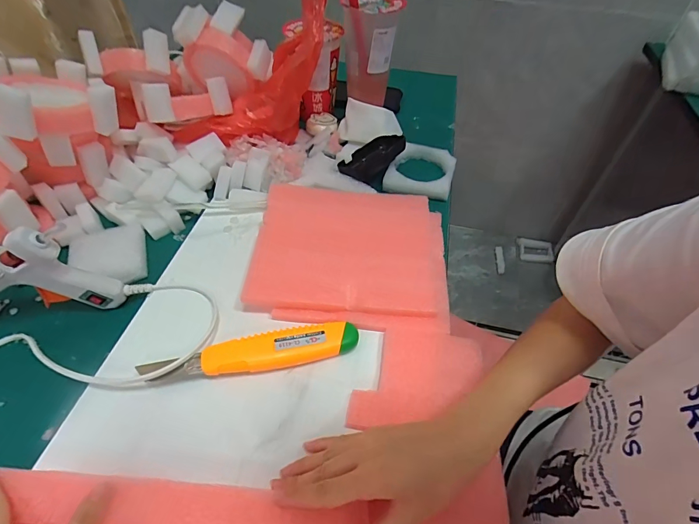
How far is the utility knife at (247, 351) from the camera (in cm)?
34.1
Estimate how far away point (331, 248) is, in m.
0.410
